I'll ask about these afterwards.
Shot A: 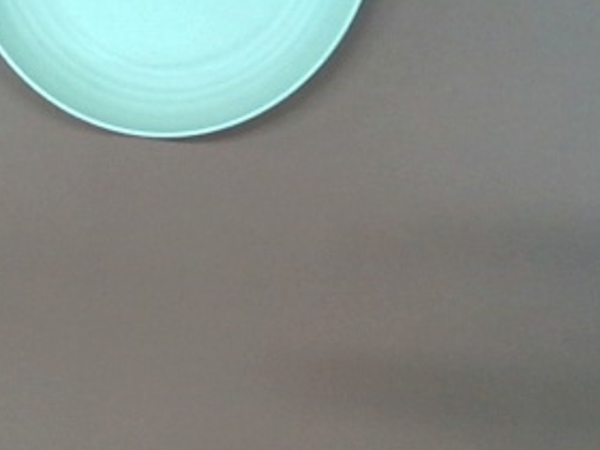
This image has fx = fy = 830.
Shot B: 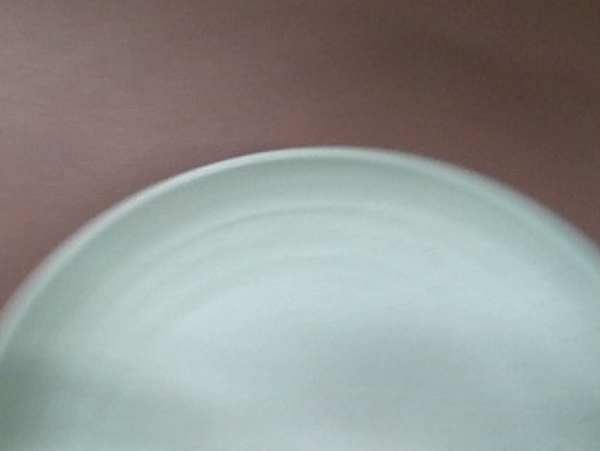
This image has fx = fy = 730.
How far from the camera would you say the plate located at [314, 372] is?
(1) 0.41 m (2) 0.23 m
2
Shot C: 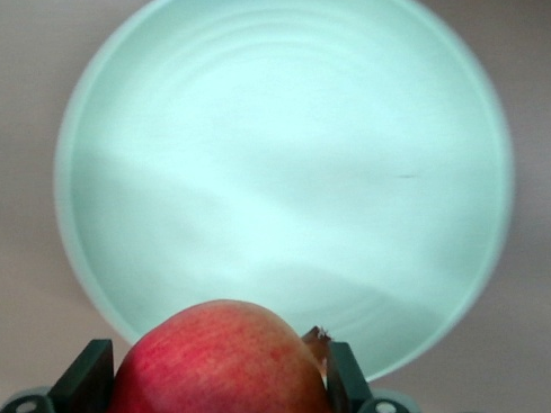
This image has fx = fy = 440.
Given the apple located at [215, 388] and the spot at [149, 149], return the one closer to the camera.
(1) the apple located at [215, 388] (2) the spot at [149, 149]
1
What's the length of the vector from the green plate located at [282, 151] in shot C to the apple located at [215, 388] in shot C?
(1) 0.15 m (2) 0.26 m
1
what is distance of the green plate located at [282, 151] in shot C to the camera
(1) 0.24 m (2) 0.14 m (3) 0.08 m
1
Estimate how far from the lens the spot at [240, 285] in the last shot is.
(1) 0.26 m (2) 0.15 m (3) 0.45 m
1
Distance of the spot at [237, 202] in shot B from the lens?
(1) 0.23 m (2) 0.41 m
1
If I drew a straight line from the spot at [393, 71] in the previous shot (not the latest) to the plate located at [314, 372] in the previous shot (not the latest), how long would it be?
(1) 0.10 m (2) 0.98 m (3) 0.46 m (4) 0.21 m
1
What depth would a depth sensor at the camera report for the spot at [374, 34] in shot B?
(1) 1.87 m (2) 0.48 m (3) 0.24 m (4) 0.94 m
3
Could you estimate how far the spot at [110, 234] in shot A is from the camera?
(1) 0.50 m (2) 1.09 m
1
